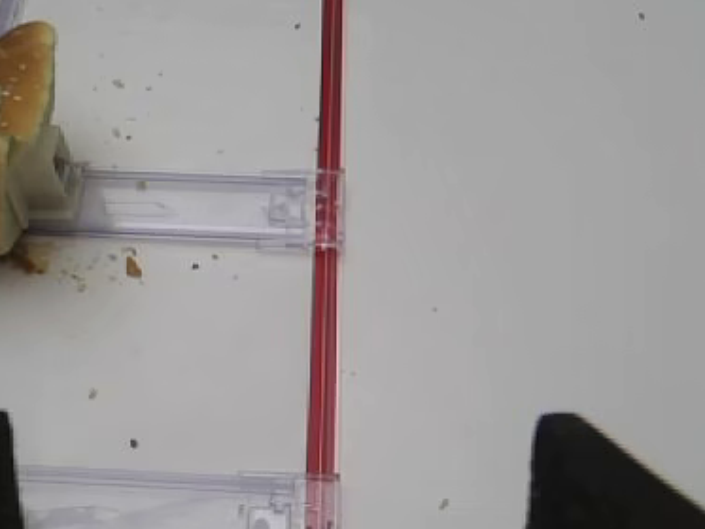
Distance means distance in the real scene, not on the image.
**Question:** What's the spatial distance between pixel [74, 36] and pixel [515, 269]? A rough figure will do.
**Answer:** 24 cm

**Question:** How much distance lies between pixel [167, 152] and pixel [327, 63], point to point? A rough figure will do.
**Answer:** 9 cm

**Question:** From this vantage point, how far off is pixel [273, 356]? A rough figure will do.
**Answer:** 36 cm

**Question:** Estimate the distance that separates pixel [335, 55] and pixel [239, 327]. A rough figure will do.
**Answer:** 15 cm

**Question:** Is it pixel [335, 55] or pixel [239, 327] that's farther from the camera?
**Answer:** pixel [335, 55]

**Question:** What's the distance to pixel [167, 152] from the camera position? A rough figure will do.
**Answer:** 41 cm

